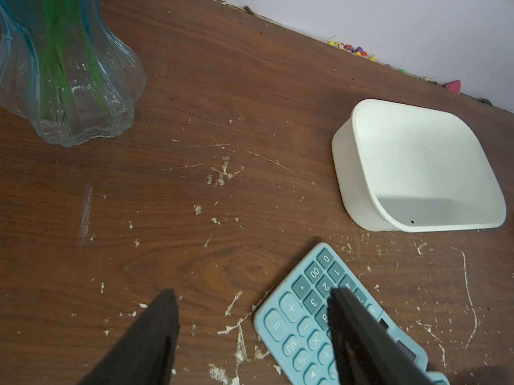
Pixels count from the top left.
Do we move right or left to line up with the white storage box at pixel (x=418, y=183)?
right
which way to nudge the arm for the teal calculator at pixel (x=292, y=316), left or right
right
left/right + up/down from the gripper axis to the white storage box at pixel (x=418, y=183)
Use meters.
0.258 right, 0.123 down
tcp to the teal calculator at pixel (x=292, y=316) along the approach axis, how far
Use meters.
0.092
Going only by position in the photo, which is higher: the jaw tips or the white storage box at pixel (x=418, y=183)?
the white storage box at pixel (x=418, y=183)
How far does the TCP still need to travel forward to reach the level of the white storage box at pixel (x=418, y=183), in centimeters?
27.1
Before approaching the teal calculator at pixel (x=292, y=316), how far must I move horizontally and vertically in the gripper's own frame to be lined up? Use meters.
0.040 right, 0.152 down
